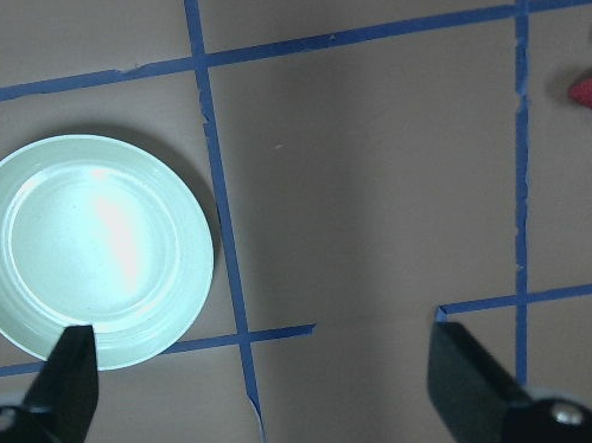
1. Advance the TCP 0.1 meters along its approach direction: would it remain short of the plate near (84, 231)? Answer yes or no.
Yes.
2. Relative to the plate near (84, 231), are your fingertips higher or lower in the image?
Lower.
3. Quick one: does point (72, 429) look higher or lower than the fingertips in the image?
Lower.
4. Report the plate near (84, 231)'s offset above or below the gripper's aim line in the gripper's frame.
0.044 meters down.
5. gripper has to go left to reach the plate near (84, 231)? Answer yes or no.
Yes.
